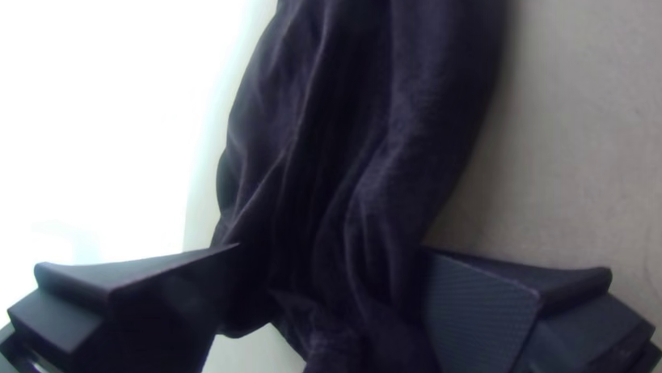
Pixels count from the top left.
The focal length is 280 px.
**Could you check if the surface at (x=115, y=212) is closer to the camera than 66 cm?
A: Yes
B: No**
A

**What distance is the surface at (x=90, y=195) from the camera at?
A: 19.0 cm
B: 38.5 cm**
B

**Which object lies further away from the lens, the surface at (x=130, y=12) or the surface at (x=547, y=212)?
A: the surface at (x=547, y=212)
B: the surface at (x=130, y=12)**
B

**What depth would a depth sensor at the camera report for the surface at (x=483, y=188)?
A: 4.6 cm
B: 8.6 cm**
B

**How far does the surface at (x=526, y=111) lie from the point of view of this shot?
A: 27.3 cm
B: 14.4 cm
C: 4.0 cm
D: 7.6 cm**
D

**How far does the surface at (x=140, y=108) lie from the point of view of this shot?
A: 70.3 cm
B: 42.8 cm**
B

